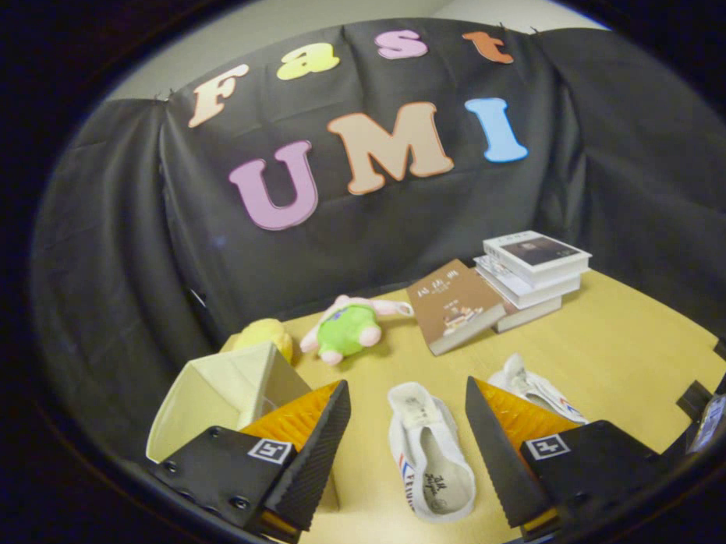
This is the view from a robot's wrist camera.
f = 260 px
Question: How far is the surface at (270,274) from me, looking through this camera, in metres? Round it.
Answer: It's about 0.91 m away.

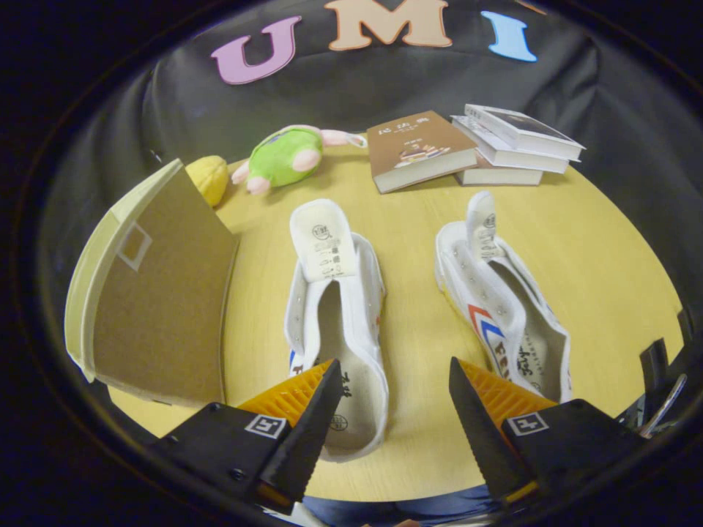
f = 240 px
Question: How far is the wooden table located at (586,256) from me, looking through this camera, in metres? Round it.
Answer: It's about 0.22 m away.

